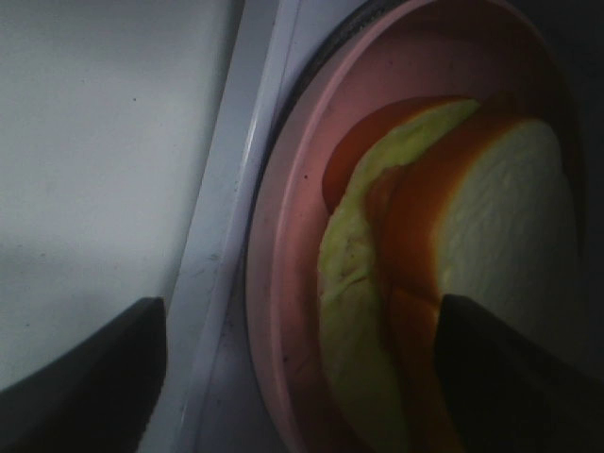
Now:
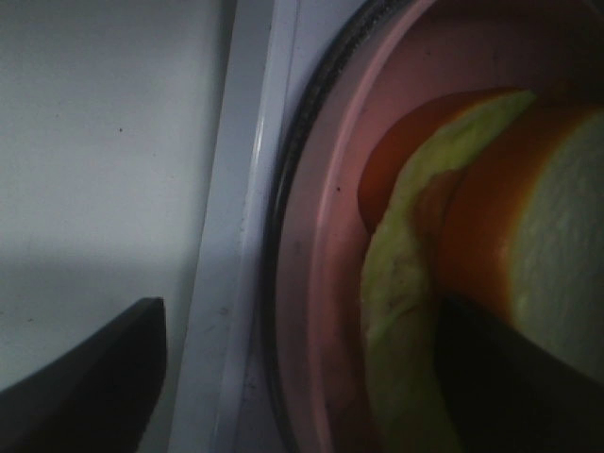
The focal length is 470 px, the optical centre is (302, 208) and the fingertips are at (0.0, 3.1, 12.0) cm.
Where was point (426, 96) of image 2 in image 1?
[387, 100]
